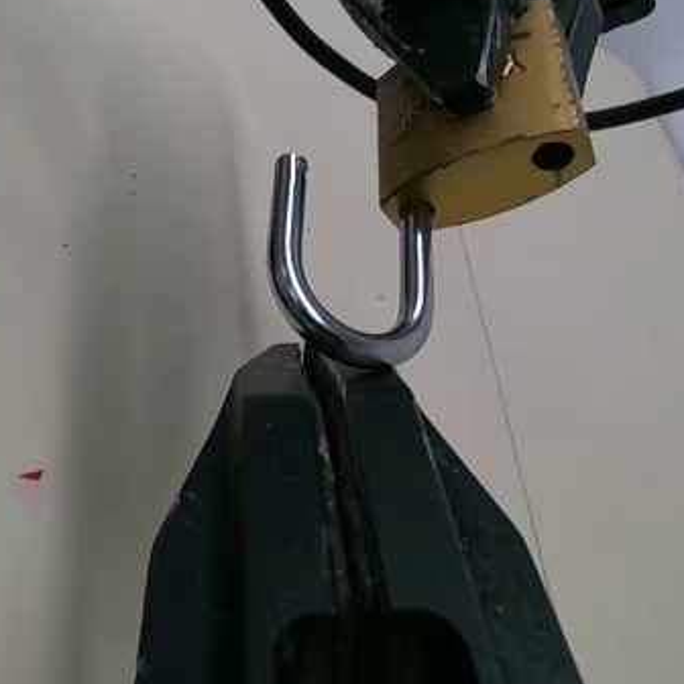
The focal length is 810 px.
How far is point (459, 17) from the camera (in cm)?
9.1
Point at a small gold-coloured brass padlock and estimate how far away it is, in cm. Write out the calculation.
Pixel: (481, 165)
Edges: (379, 158), (575, 84)
Apparent size = sqrt((575 - 379)^2 + (158 - 84)^2) = 210 px
True size: about 2.4 cm
Distance = focal length * true size / apparent size = 810 * 2.4 / 210 = 9.3 cm
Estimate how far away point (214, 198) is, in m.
0.320
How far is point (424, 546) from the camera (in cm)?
6.2
